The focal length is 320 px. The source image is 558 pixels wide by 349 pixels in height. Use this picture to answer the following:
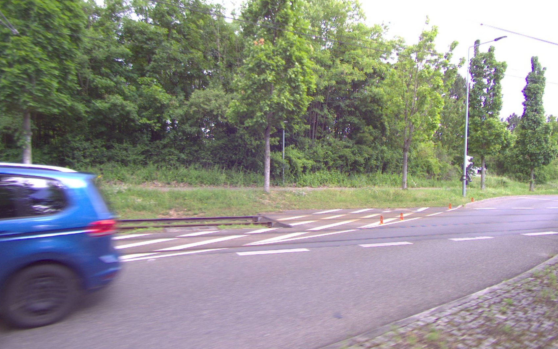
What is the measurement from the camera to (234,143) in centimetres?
2058

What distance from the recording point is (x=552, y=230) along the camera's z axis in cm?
1028

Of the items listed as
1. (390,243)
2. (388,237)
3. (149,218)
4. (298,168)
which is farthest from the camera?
(298,168)

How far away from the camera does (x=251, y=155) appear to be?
20741mm

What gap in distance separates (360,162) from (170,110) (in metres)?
15.1

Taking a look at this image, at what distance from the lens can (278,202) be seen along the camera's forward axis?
14722mm

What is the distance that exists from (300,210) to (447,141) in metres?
33.9

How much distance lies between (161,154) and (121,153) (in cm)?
219

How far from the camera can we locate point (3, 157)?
52.7 feet

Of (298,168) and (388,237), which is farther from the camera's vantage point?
(298,168)

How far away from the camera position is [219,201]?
14.3m

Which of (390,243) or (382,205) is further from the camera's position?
(382,205)

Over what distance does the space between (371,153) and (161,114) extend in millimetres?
16132

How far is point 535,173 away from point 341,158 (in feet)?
111

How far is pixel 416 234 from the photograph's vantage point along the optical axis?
357 inches

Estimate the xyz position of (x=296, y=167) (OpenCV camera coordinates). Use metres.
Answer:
(1.15, -0.45, 21.96)

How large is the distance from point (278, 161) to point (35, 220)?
57.4 ft

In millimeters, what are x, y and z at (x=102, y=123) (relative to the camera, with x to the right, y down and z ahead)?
(-9557, -2617, 17250)

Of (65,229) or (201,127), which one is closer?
(65,229)

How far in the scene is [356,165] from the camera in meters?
25.5

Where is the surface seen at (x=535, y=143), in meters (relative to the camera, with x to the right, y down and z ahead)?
(25.42, -2.97, 33.16)

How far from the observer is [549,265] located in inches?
216

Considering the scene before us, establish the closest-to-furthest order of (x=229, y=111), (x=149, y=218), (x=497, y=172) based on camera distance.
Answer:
1. (x=149, y=218)
2. (x=229, y=111)
3. (x=497, y=172)
